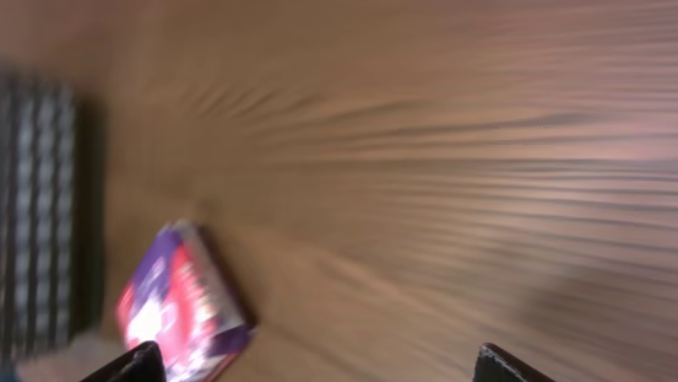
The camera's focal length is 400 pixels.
Do I correct left or right to get aligned with the package?

left

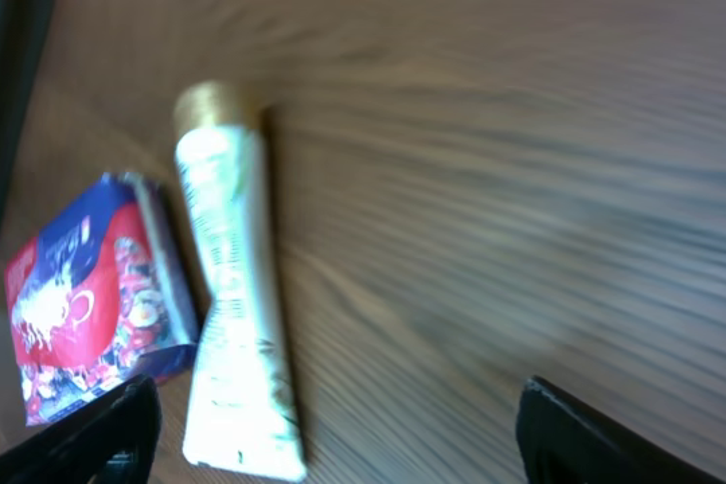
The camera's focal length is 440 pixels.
Do I correct left or right to get aligned with the package at (102, 316)?

left

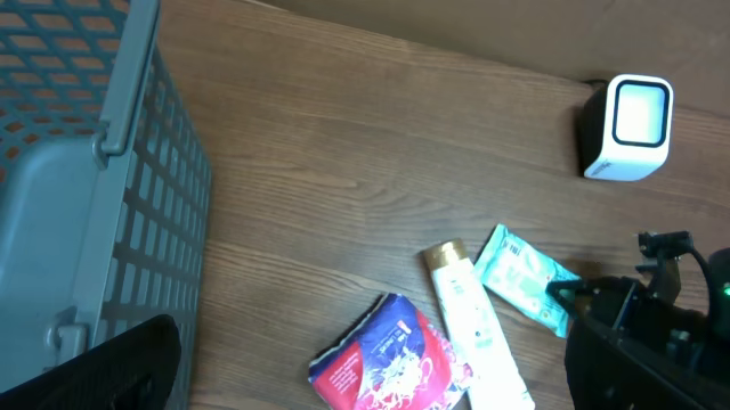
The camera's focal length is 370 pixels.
Do I correct left or right to get aligned with the grey basket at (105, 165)?

left

